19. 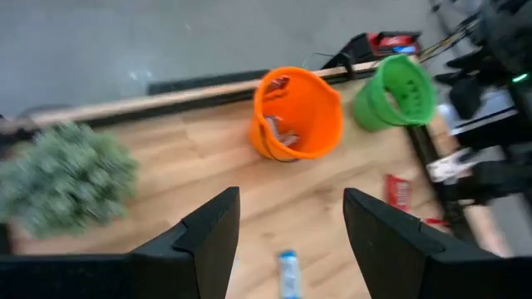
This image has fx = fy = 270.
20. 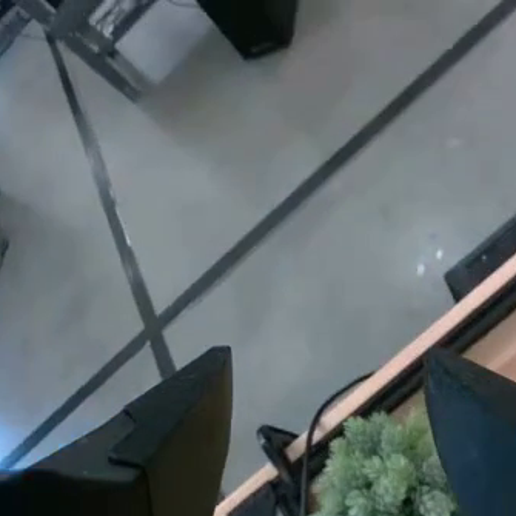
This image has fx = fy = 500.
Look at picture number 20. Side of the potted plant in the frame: right.
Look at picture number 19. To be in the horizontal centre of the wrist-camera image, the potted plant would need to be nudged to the right.
